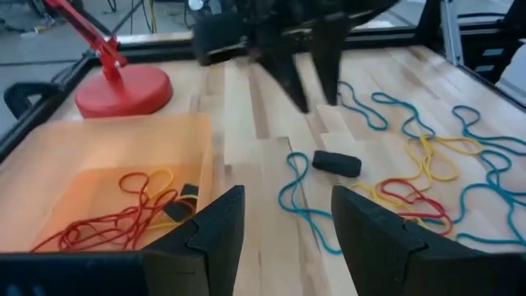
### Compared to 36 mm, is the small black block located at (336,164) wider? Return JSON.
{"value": false}

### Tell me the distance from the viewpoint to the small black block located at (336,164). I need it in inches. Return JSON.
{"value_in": 11.9}

